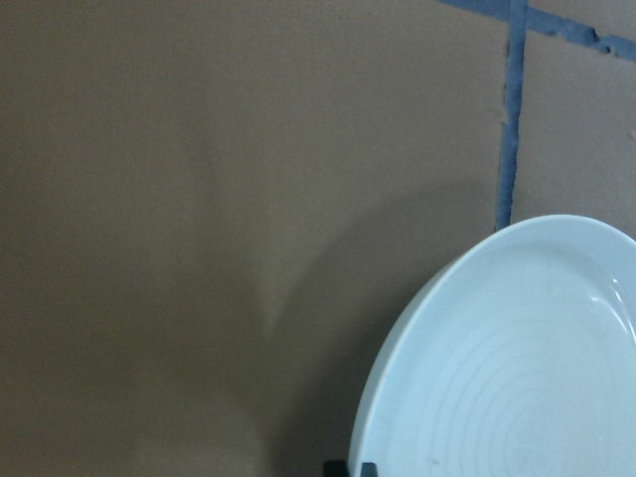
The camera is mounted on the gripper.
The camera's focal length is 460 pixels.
Estimate how far from the lens the spot at pixel (580,99) is. Use metres. Format: JSON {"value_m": 0.216}
How far into the scene is the spot at pixel (567,322), counting from the camera? Use metres. Format: JSON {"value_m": 0.206}
Distance of the spot at pixel (105,433) from the lens? Use metres. Format: JSON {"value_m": 0.143}
Depth of the spot at pixel (501,70) from the viewer? Use metres. Format: JSON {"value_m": 0.197}
What's the distance to the spot at pixel (16,431) from the camera position? Use metres. Format: JSON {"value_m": 0.134}
Range to the spot at pixel (430,397)? Use metres. Format: JSON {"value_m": 0.177}
